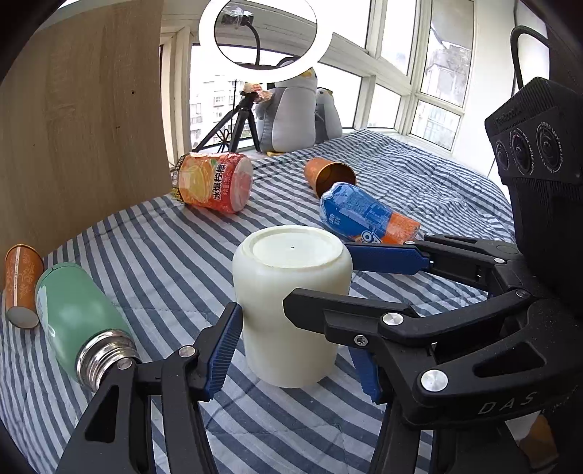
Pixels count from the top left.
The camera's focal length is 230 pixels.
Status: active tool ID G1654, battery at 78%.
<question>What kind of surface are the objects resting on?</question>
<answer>A bed with striped fabric.</answer>
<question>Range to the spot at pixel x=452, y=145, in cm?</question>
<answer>131 cm</answer>
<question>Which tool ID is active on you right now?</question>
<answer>G1654</answer>
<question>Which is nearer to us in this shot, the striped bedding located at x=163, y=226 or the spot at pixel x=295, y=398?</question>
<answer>the spot at pixel x=295, y=398</answer>
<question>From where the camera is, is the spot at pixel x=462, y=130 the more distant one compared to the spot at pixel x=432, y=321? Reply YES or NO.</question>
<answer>YES</answer>
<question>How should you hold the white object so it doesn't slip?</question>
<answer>Grip its sides firmly and evenly.</answer>
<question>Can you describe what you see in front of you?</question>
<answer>A black gripper is at a smooth white rounded object on striped fabric, with a green bottle-like object, cans and brown cups lying around it, and penguin plush toys, a tripod and a ring light near the windows behind.</answer>
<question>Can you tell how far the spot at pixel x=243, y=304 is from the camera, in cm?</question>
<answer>12 cm</answer>
